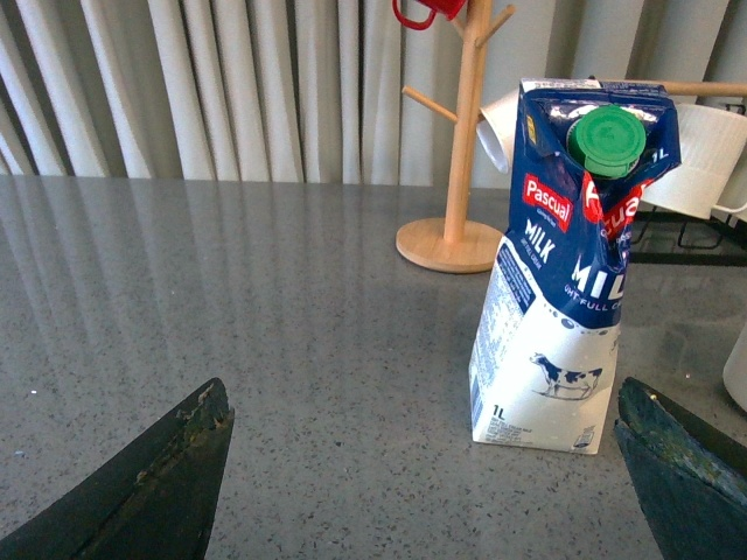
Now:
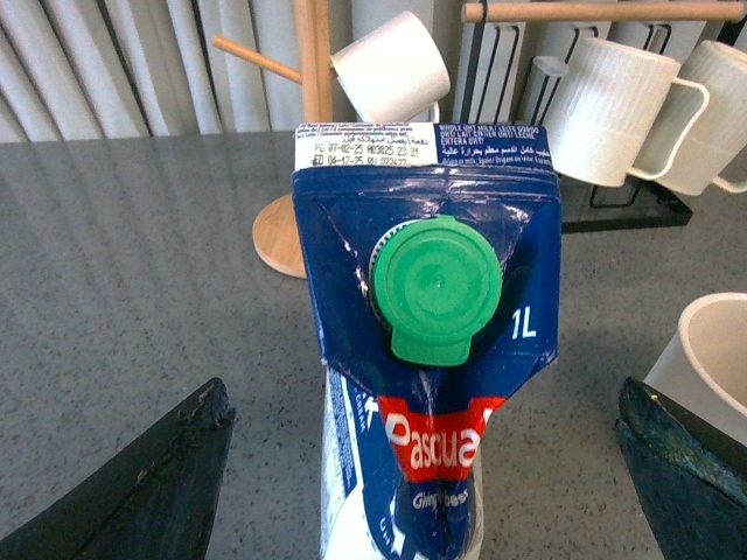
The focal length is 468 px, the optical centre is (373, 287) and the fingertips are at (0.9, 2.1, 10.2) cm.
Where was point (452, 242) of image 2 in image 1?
[618, 116]
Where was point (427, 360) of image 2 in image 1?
[604, 172]
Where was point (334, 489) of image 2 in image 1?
[509, 323]
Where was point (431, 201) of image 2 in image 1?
[602, 104]
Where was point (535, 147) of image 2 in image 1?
[659, 90]
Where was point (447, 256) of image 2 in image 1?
[615, 123]
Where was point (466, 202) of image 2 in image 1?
[622, 105]
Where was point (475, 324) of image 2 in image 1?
[632, 157]
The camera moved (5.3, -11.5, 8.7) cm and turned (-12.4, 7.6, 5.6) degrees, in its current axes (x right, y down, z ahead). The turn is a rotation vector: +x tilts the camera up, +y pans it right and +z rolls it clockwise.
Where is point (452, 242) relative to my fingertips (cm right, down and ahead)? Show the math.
Match in image 1: (618, 116)
Lens distortion: small
Corrected for the turn = (618, 116) rotated by (12.4, -7.6, -5.6) degrees = (543, -18)
Shift in y = -18 - 242 = -260 px
Pixels from centre = -18 - 287 = -305 px
Depth = (focal length × move down - pixels from centre × move ahead) / shift = (468 × (-11.5) - (-305) × 8.7) / (-260) = (-5382 - (-2653.5)) / (-260) = -2728.5 / (-260) = 10.5 cm
Right of the camera = (x - centre x) × depth / focal length = (452 - 373) × 10.5 / 468 = 1.8 cm
Down from the camera = (y - centre y) × depth / focal length = (242 - 287) × 10.5 / 468 = -1.0 cm
From the fingertips = (right, down, depth) - fingertips = (1.8, -1.0, 10.5) - (0.9, 2.1, 10.2) = (0.9, -3.1, 0.3) cm
Between the fingers? no
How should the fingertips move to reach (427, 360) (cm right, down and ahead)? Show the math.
Match in image 1: (604, 172)
Lens distortion: small
Corrected for the turn = (604, 172) rotated by (12.4, -7.6, -5.6) degrees = (529, 46)
Shift in y = 46 - 360 = -314 px
Pixels from centre = 46 - 287 = -241 px
Depth = (focal length × move down - pixels from centre × move ahead) / shift = (468 × (-11.5) - (-241) × 8.7) / (-314) = (-5382 - (-2096.7)) / (-314) = -3285.3 / (-314) = 10.5 cm
Right of the camera = (x - centre x) × depth / focal length = (427 - 373) × 10.5 / 468 = 1.2 cm
Down from the camera = (y - centre y) × depth / focal length = (360 - 287) × 10.5 / 468 = 1.6 cm
From the fingertips = (right, down, depth) - fingertips = (1.2, 1.6, 10.5) - (0.9, 2.1, 10.2) = (0.3, -0.5, 0.3) cm
Between the fingers? yes
